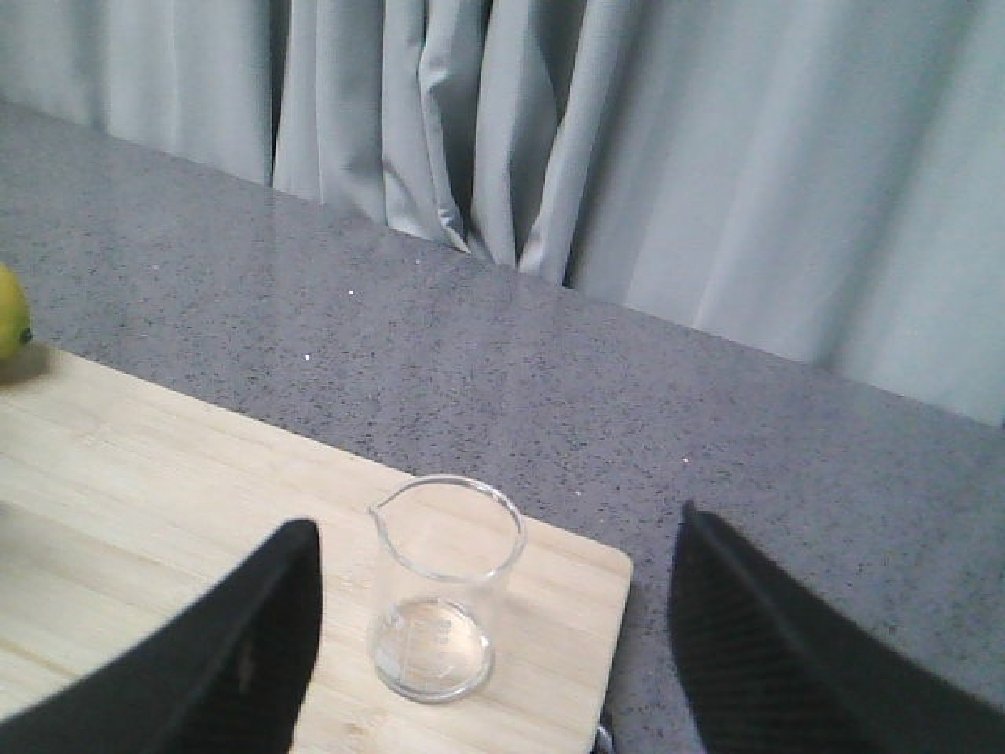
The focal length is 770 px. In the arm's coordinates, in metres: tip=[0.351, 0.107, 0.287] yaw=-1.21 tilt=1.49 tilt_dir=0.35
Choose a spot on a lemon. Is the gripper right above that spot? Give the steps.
Lemon: pixel (16, 321)
Going straight down, the gripper lands: below the picture
Error right in the picture: about -0.208 m
Error up in the picture: about 0.236 m
Picture right, in the arm's axes = (cos(yaw), sin(yaw)) = (cos(-1.21), sin(-1.21)) = (0.353, -0.936)
Picture up, in the arm's axes = (-sin(yaw), cos(yaw)) = (0.936, 0.353)
Move = error right * picture right + error up * picture up = -0.208 * (0.353, -0.936) + 0.236 * (0.936, 0.353) = (0.147, 0.278) m
Goal = tip + move = (0.351, 0.107) + (0.147, 0.278) = (0.498, 0.385) m
Length of the move = sqrt(0.147^2 + 0.278^2) = 0.314 m
Lined up (within 0.02 m)? 0.314 >= 0.02, so no
